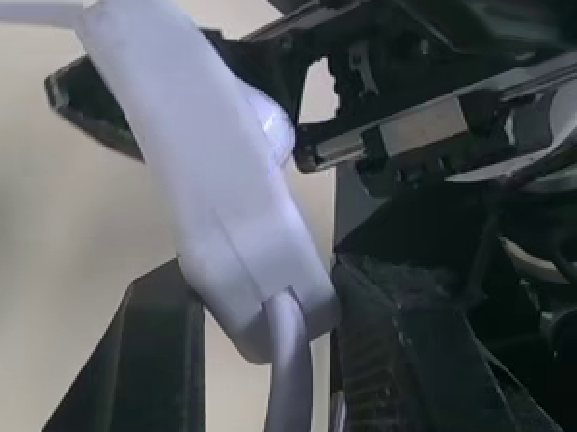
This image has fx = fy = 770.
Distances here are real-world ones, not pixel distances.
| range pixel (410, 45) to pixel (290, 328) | 9.9 cm |
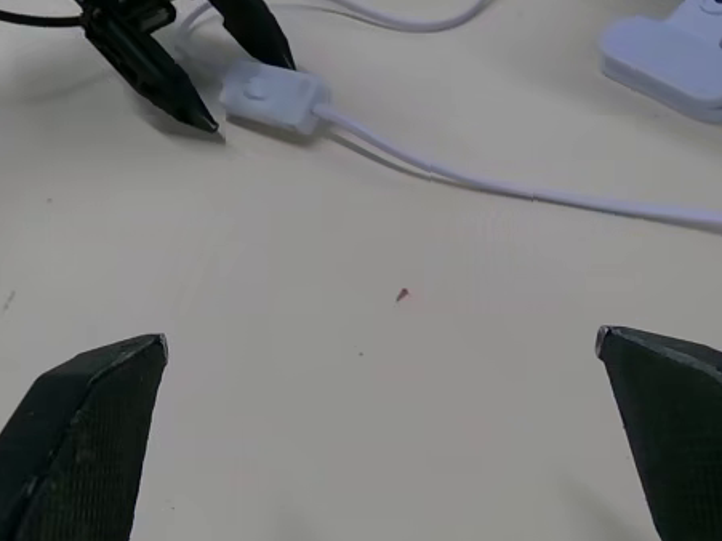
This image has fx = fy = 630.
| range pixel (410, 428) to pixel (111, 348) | 11.5 cm |
